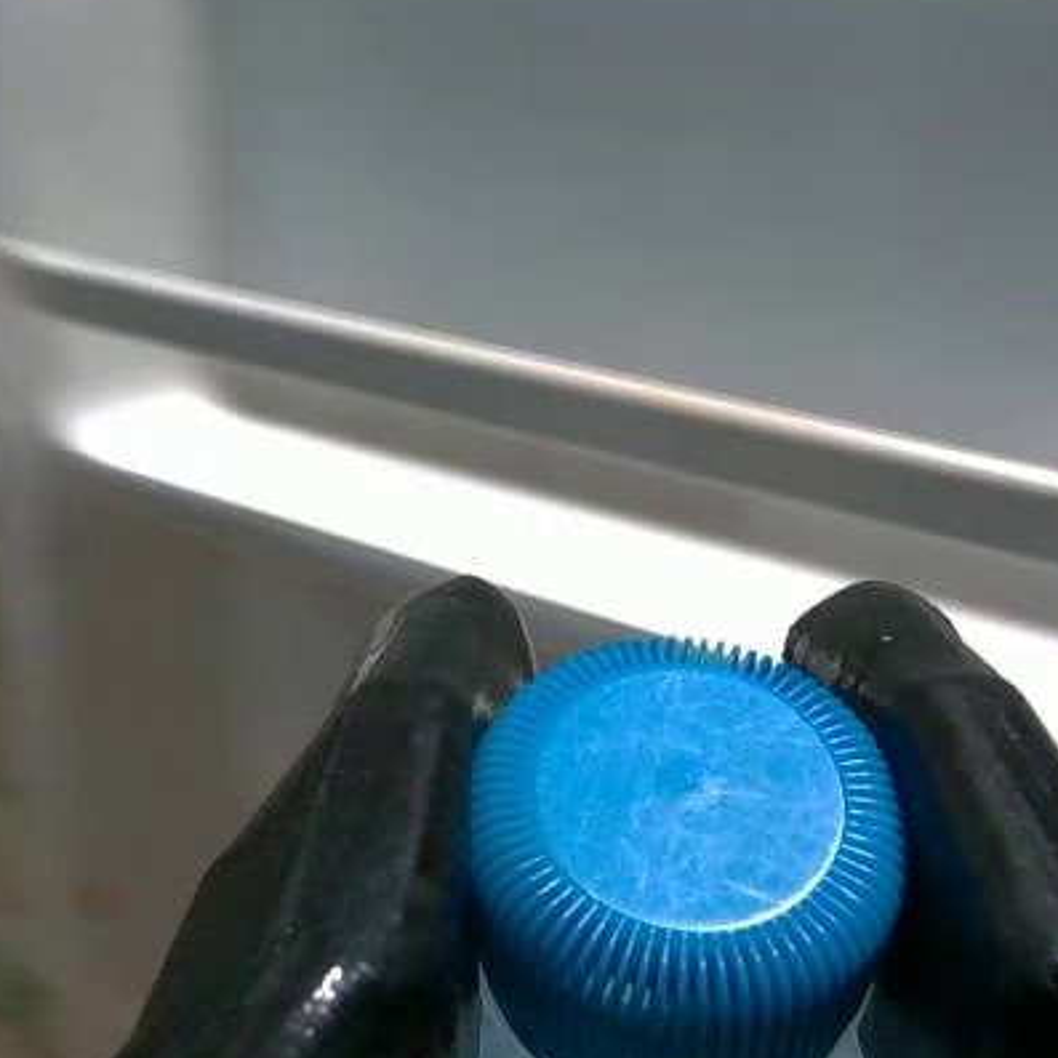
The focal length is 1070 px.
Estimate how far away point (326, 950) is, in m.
0.058
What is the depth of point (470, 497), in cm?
21.8
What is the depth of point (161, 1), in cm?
24.8
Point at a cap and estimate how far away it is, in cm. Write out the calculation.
Pixel: (686, 862)
Edges: (473, 880), (902, 880)
Apparent size = 902 - 473 = 429 px
Actual size ≈ 2.7 cm
Depth = focal length * actual size / apparent size = 1070 * 2.7 / 429 = 6.7 cm
